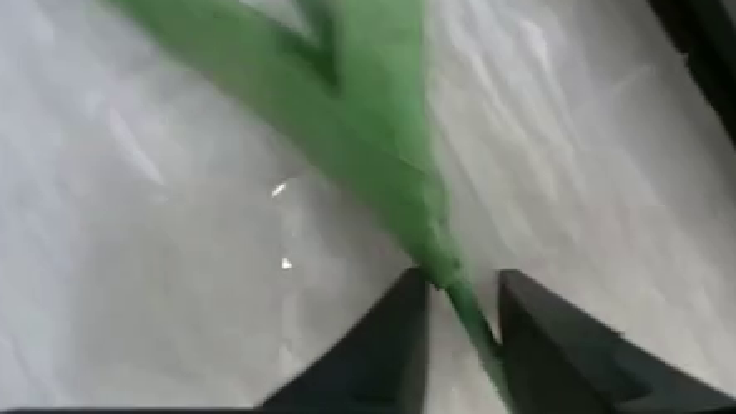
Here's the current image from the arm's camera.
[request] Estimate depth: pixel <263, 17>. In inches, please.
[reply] 3.8
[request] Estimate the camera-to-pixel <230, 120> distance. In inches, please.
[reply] 3.9
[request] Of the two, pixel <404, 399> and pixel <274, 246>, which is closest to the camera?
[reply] pixel <404, 399>
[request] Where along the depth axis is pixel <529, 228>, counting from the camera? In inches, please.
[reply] 3.9
